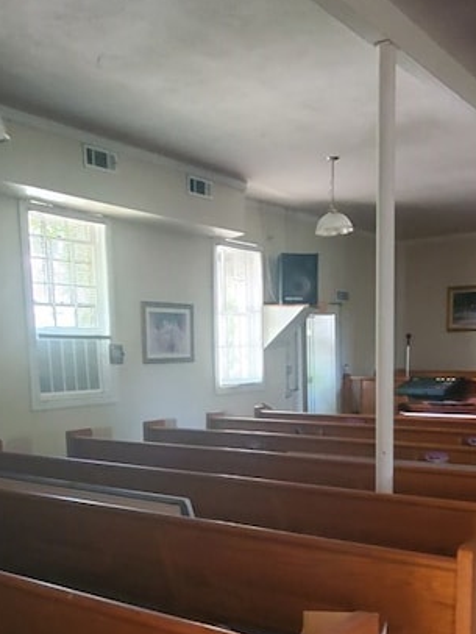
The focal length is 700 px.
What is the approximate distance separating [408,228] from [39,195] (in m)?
5.78

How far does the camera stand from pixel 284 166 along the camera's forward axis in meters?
6.09

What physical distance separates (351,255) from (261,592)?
7.61 metres

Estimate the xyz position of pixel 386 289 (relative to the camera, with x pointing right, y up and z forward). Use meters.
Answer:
(0.73, 0.12, 3.45)

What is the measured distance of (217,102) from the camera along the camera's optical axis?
4558 mm

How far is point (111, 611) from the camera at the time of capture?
4.52ft

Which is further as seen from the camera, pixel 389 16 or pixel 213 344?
pixel 213 344

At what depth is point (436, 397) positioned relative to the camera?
8000mm

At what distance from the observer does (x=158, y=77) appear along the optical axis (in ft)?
13.7

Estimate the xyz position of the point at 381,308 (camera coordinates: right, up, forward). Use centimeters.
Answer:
(71, 3, 345)

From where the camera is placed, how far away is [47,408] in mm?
4921

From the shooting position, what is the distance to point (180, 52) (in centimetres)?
383

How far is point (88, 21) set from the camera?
11.5 ft

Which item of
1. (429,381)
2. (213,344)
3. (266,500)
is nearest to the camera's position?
(266,500)

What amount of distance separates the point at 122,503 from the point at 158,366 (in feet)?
10.8

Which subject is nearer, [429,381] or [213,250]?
[213,250]

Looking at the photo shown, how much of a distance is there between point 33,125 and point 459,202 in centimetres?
463

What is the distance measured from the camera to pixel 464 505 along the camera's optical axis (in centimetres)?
226

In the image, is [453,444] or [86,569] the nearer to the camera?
[86,569]

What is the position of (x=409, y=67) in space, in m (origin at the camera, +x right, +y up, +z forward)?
(0.86, 1.19, 3.68)

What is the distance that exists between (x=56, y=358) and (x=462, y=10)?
3271 mm

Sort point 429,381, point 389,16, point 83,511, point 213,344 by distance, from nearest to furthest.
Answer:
point 83,511
point 389,16
point 213,344
point 429,381

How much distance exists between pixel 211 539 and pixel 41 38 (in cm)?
268
